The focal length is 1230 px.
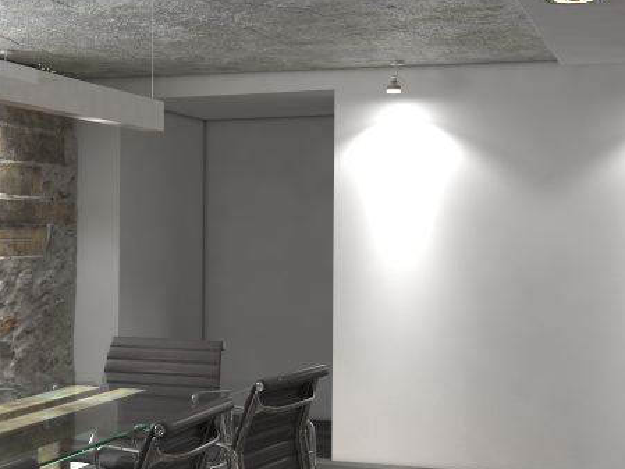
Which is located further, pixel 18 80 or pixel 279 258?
pixel 279 258

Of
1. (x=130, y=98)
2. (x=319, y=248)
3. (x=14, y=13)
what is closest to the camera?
(x=130, y=98)

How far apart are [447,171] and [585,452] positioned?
5.28 ft

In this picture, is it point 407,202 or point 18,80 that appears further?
point 407,202

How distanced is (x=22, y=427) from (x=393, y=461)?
3.63 metres

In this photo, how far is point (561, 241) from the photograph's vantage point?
6457 millimetres

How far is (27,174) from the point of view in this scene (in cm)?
666

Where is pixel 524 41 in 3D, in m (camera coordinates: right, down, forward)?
(0.98, -0.90, 5.82)

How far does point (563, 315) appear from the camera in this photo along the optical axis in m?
6.46

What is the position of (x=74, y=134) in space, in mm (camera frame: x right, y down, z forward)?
(-1411, -594, 7235)

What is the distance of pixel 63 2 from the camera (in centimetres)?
480

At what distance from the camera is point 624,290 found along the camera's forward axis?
6373mm

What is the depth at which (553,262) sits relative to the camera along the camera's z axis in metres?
6.47

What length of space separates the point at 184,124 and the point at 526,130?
2.53 metres

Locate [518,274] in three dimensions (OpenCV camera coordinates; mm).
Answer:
(1069, 209, 6519)

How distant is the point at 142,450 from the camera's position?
2710mm

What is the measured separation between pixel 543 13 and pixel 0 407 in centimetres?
224

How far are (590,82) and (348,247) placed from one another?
1.53 m

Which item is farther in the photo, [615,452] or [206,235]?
[206,235]

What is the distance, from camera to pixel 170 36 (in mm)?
5666

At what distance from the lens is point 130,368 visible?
4736 millimetres

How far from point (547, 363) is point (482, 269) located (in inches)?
23.2

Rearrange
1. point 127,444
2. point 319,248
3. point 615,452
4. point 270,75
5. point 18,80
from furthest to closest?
point 319,248
point 270,75
point 615,452
point 127,444
point 18,80
